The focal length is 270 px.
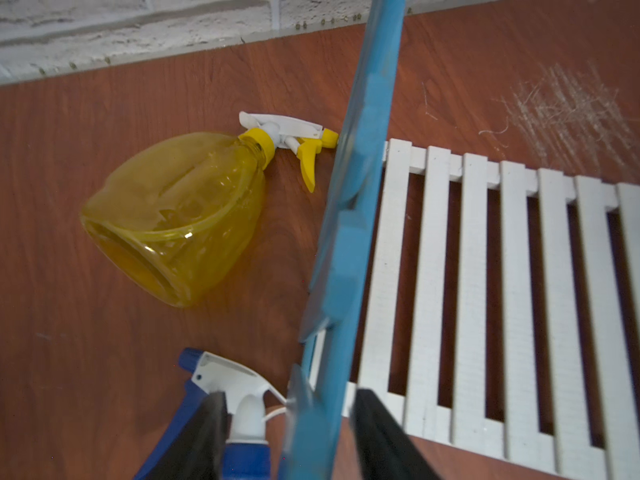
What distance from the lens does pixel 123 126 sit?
25.6 cm

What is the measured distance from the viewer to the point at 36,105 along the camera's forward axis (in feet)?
0.84

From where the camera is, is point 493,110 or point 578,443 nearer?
point 578,443

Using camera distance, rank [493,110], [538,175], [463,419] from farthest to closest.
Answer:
[493,110]
[538,175]
[463,419]

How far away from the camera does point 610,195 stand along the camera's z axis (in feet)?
0.85

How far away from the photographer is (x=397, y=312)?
21.6cm

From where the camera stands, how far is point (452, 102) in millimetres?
295

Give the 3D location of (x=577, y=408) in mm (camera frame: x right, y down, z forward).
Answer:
(170, 105, 195)

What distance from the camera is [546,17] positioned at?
1.144ft

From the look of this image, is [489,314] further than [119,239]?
Yes

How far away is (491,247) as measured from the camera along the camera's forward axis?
0.24 metres

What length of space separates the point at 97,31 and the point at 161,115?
0.13 meters

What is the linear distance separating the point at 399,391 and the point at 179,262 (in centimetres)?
17.1

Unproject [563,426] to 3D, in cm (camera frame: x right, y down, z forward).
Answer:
(15.7, 11.4, 19.0)

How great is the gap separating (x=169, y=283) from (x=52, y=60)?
335 millimetres

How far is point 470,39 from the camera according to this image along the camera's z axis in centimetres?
32.8

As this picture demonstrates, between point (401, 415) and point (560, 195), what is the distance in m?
0.22
